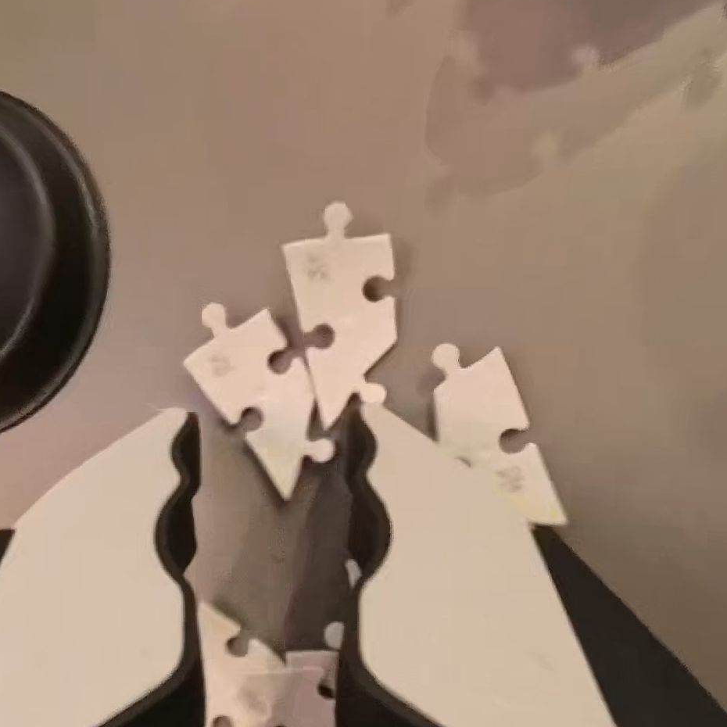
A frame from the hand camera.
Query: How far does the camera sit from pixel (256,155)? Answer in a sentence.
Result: The range from the camera to pixel (256,155) is 15.7 cm.
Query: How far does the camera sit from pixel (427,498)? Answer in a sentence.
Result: The range from the camera to pixel (427,498) is 9.9 cm.
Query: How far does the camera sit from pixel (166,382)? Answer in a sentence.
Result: The range from the camera to pixel (166,382) is 14.9 cm.
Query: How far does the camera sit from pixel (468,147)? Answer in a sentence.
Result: The range from the camera to pixel (468,147) is 15.6 cm.
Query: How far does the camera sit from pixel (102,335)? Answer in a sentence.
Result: The range from the camera to pixel (102,335) is 15.1 cm.
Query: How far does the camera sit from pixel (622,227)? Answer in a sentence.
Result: The range from the camera to pixel (622,227) is 15.2 cm.
